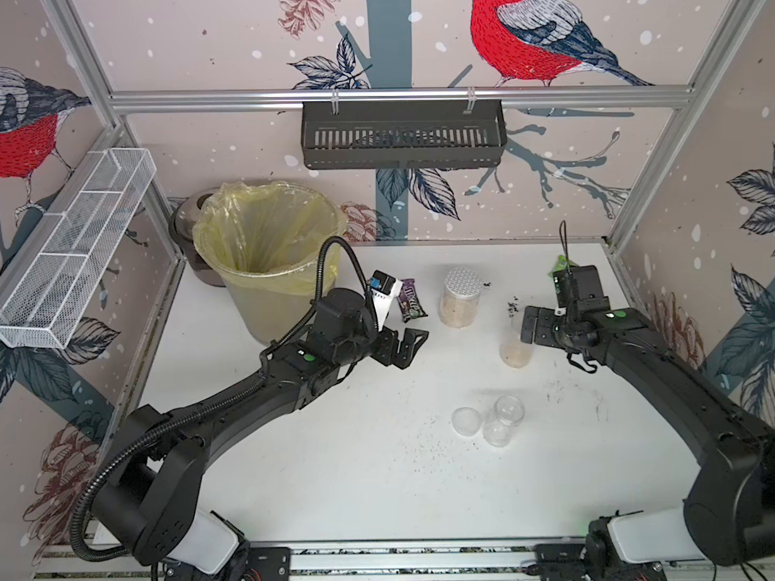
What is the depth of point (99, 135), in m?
0.951
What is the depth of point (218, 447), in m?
0.484
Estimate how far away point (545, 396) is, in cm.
95.5
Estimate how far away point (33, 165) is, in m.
0.772
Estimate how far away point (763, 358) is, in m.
0.770
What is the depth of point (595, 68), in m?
0.932
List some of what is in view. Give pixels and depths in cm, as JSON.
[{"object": "grey metal bowl", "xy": [181, 223], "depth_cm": 105.3}, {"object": "black hanging basket", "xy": [353, 138], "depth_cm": 108.4}, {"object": "white wire shelf", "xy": [109, 184], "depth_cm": 92.1}]
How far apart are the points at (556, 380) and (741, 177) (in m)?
0.502
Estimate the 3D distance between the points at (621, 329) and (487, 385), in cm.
41.7
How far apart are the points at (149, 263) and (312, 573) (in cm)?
82.7
